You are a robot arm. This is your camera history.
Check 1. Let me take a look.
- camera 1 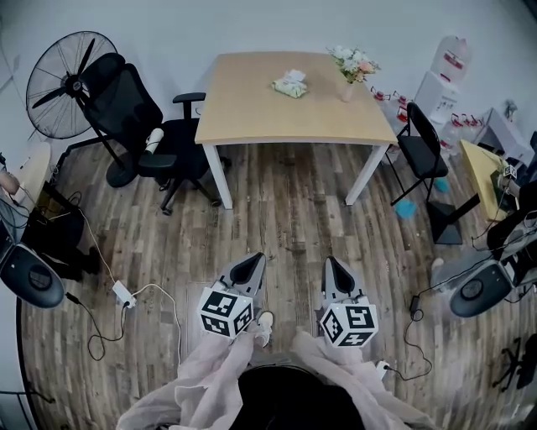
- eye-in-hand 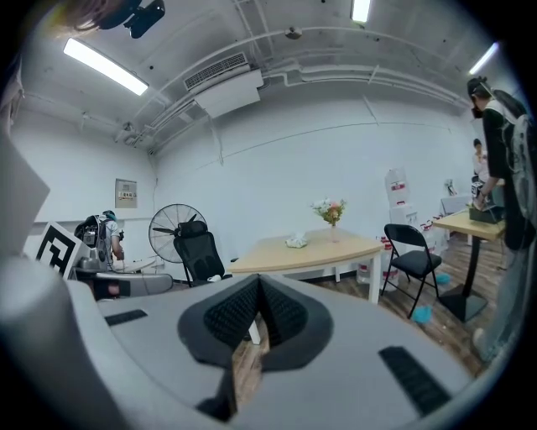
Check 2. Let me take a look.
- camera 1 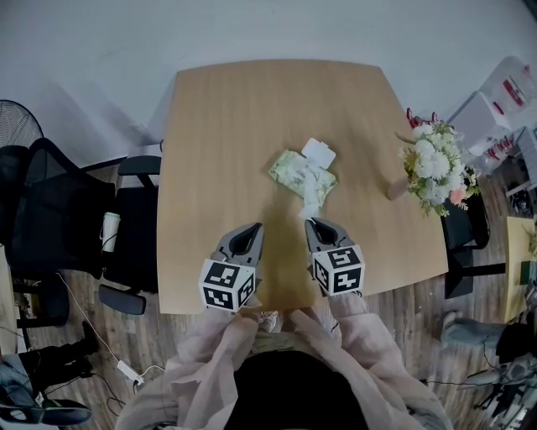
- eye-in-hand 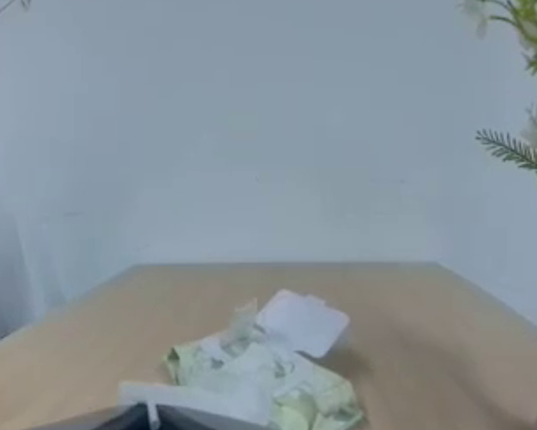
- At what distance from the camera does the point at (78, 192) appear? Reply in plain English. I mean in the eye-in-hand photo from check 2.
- The camera sees the point at (78, 192) at a depth of 0.86 m.
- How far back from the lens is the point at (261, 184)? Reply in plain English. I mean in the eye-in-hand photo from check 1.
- The point at (261, 184) appears at a camera distance of 1.76 m.
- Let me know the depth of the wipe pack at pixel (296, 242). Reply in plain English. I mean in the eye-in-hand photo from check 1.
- The distance between the camera and the wipe pack at pixel (296, 242) comes out to 0.98 m.
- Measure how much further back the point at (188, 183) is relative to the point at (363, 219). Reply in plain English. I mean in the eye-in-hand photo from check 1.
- Along the optical axis, the point at (188, 183) is offset behind the point at (363, 219) by 0.63 m.
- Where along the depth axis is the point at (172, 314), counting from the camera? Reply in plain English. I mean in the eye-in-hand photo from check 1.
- The distance between the lens and the point at (172, 314) is 0.04 m.
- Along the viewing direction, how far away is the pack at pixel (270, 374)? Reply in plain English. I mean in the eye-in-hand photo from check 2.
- The estimated depth of the pack at pixel (270, 374) from the camera is 0.20 m.
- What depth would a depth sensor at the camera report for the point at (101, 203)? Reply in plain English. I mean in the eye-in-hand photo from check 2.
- The distance from the camera to the point at (101, 203) is 0.86 m.
